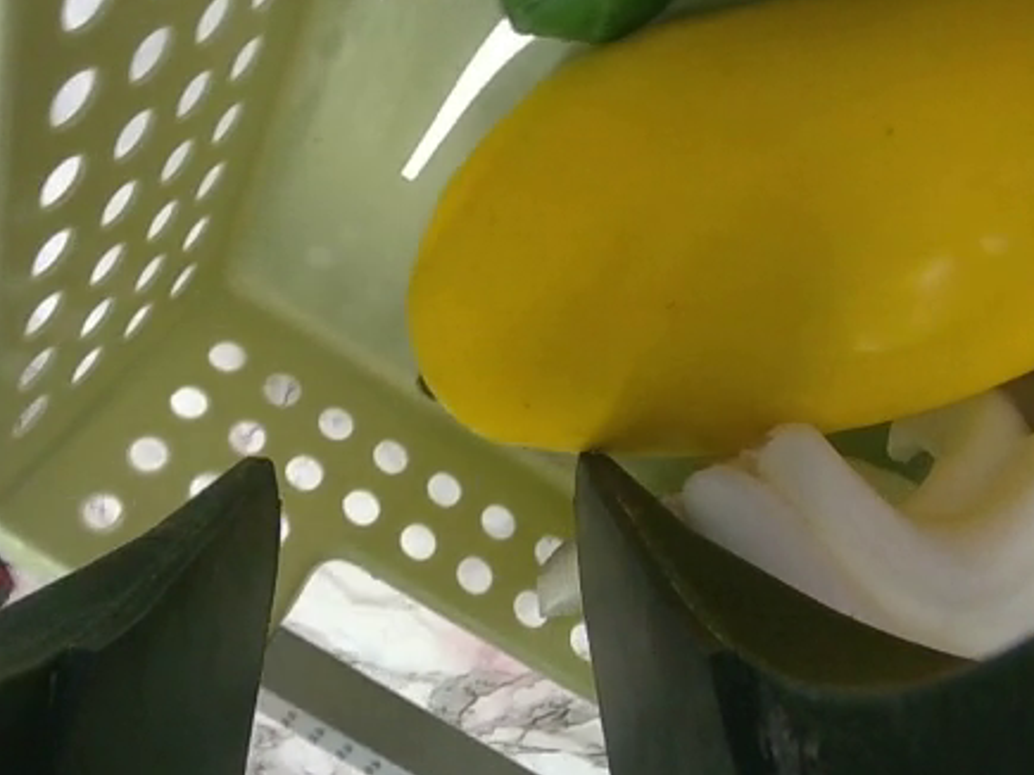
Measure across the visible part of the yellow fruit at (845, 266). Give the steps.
True size ≈ 5.5 cm
Edges: (780, 3), (883, 419)
Apparent size = √((883 - 780)² + (419 - 3)²) = 429 px
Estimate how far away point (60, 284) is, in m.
0.151
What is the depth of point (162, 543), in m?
0.104
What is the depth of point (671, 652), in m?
0.078
